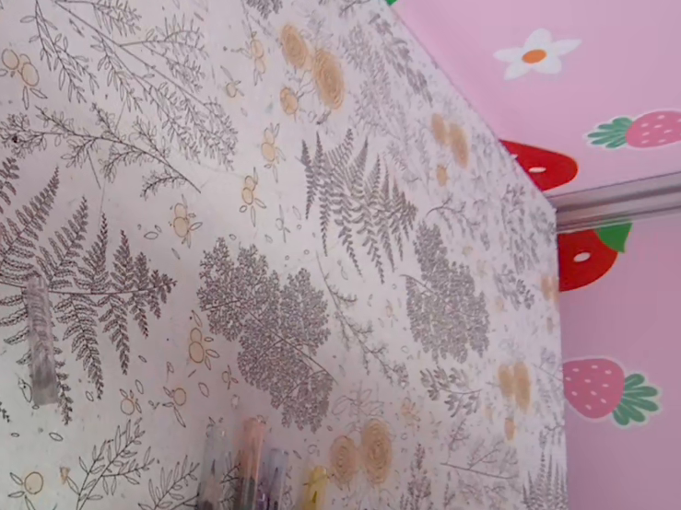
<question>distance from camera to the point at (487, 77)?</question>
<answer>69.7 centimetres.</answer>
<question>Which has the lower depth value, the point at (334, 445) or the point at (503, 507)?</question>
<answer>The point at (334, 445).</answer>
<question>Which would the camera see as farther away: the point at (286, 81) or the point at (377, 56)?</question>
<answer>The point at (377, 56).</answer>
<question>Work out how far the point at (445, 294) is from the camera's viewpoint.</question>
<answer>55.7 centimetres.</answer>
